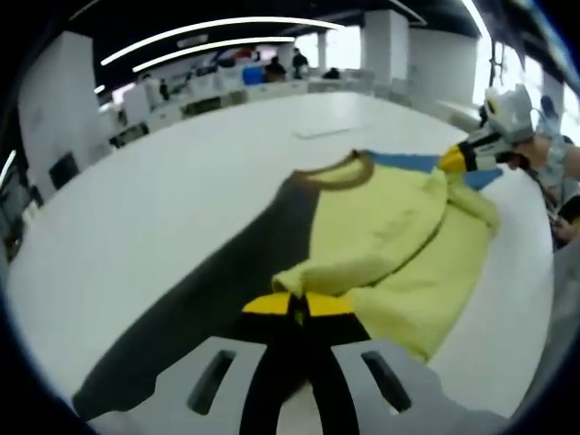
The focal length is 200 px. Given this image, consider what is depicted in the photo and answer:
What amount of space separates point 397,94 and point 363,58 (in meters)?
1.643

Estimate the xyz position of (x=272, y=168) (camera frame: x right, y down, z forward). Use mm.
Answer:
(-27, -75, 296)

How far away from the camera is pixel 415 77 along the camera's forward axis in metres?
2.959

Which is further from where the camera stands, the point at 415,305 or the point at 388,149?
the point at 388,149

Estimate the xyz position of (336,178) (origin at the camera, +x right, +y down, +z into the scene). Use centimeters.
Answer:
(6.4, -5.3, 26.0)

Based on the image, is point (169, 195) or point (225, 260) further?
point (169, 195)

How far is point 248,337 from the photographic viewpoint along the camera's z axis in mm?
68

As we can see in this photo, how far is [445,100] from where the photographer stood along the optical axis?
265.8 cm

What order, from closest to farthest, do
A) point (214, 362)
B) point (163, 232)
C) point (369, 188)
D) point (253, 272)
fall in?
1. point (214, 362)
2. point (253, 272)
3. point (163, 232)
4. point (369, 188)

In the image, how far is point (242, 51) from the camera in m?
4.022

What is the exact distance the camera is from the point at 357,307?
0.413ft

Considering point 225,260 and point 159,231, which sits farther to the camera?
point 159,231

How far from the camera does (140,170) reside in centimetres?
35.6

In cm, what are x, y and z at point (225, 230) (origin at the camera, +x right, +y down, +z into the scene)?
(-7.0, 1.4, 20.4)

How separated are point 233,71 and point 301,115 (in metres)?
1.931

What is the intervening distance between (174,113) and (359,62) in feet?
14.281

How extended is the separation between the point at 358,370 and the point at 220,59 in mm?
6379

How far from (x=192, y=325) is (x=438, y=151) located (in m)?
0.544

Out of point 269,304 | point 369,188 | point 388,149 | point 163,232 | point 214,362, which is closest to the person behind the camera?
point 214,362

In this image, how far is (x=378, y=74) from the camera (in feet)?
9.886

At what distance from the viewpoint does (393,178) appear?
0.257 m

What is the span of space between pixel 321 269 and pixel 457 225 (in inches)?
7.62

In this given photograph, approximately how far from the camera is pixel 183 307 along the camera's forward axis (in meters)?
0.134
